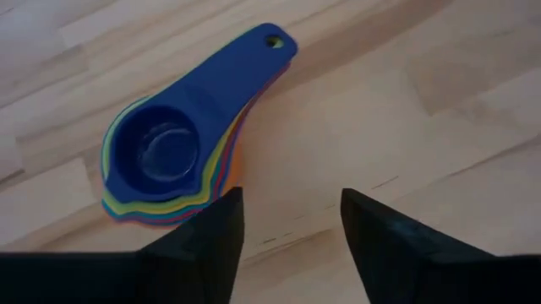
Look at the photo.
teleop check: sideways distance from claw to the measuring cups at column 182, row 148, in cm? 6.3 cm left.
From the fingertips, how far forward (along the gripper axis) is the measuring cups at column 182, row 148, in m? 0.055 m or so.
